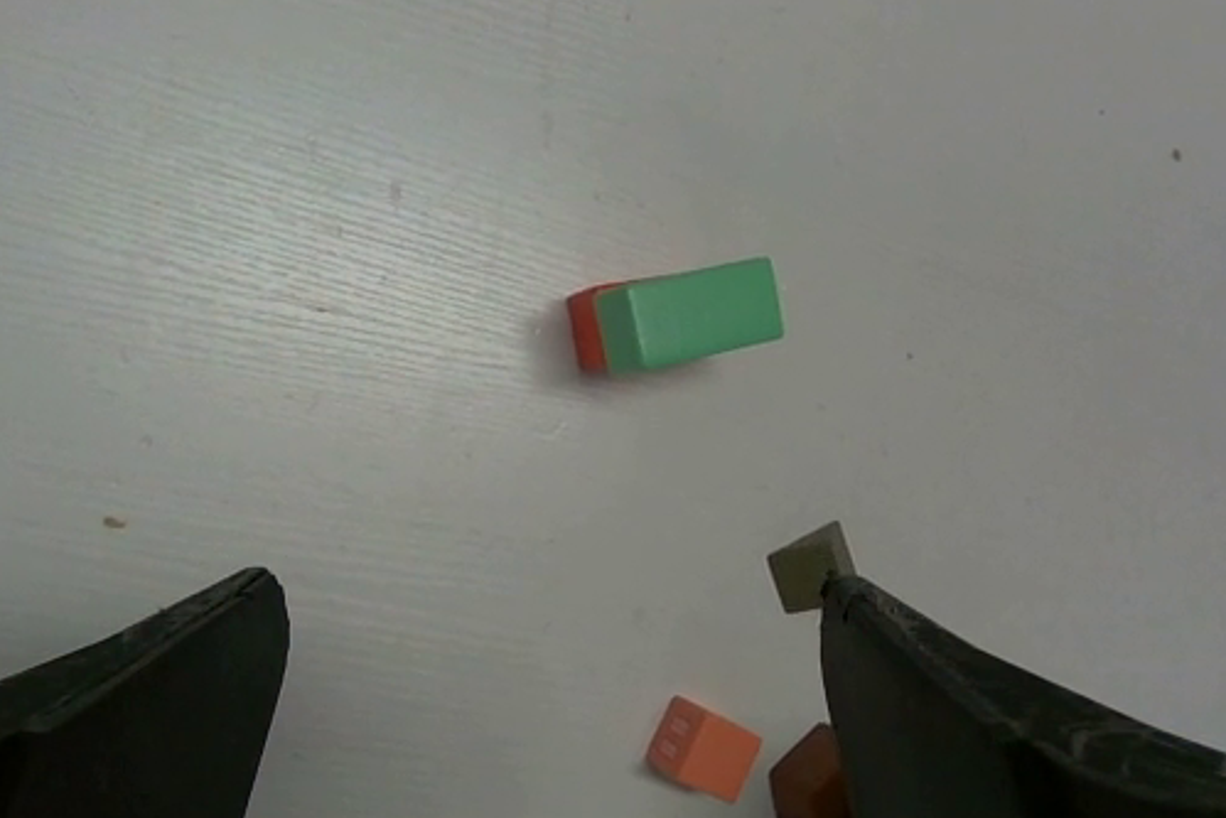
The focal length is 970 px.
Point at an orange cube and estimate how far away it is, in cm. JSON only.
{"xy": [703, 752], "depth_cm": 38.0}
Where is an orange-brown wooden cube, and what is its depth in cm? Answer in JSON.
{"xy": [807, 777], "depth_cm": 41.0}
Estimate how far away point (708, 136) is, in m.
0.40
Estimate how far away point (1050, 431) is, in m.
0.47
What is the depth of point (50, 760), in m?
0.09
